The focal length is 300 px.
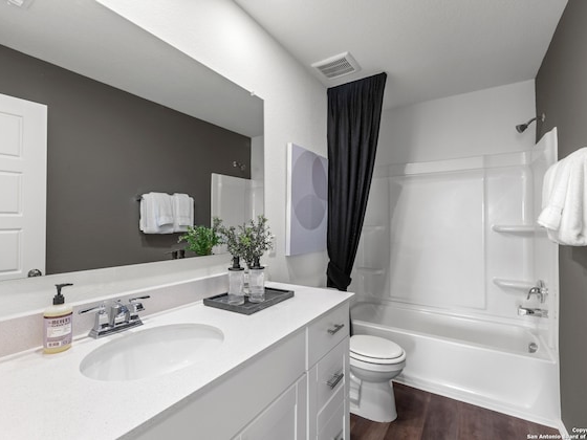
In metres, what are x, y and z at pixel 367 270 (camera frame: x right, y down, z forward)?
(0.77, 0.54, 3.20)

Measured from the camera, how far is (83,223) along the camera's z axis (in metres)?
0.98

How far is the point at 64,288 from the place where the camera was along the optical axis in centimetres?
93

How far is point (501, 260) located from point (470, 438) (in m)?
1.47

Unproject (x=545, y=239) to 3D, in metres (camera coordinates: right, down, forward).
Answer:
(1.74, 0.13, 2.17)

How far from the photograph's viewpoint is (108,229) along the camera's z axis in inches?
41.0

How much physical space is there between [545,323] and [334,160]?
1916 mm

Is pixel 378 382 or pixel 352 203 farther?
pixel 352 203

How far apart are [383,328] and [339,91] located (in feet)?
6.38

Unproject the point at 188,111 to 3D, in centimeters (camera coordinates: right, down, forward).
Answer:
(-48, -49, 135)

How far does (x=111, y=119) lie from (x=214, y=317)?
83 centimetres

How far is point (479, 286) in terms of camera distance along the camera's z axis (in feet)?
8.93

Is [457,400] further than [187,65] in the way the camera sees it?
Yes

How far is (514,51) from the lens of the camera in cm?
211

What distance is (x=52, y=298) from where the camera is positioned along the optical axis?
0.90 meters

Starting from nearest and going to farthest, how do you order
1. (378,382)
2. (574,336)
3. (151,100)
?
(151,100), (574,336), (378,382)

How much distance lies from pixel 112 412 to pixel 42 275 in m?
0.54

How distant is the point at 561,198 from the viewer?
1.31 metres

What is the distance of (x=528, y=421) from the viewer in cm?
194

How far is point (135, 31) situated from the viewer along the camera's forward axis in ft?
3.64

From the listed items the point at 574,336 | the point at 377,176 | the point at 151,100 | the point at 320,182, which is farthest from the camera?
the point at 377,176

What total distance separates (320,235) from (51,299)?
5.69ft

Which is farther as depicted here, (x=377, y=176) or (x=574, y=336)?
(x=377, y=176)
